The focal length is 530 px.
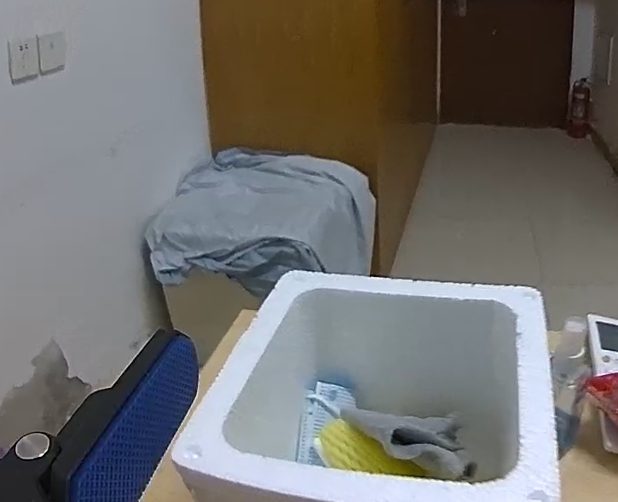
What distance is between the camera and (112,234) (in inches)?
52.58

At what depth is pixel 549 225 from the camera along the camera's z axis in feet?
7.603

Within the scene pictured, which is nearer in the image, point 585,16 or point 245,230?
point 245,230

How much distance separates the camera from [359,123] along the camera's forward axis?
1612mm

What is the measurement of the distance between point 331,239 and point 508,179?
182.5 centimetres

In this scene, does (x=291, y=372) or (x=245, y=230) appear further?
(x=245, y=230)

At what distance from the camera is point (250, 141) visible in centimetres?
176.2

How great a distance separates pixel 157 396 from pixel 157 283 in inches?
60.12

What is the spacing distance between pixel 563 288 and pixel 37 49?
189.2cm

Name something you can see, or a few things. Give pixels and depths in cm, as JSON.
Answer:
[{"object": "grey cloth", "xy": [425, 436], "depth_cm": 28.7}, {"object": "yellow sponge", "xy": [361, 449], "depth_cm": 30.9}, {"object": "cloth-covered stool", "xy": [259, 219], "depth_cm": 141.9}, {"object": "blue-and-white packet", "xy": [327, 398], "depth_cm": 37.2}]

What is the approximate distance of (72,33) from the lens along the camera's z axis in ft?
3.501

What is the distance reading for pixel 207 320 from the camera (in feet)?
4.869

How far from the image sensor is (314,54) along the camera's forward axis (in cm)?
154.9

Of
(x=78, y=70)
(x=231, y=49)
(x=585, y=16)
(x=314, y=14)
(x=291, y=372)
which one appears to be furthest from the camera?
(x=585, y=16)

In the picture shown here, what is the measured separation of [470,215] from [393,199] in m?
0.646

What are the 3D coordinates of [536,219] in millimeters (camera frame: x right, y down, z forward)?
(1104, -139, 2389)

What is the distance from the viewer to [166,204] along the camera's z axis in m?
1.549

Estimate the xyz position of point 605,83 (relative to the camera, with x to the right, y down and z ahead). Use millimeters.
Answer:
(1976, -1110, 2990)
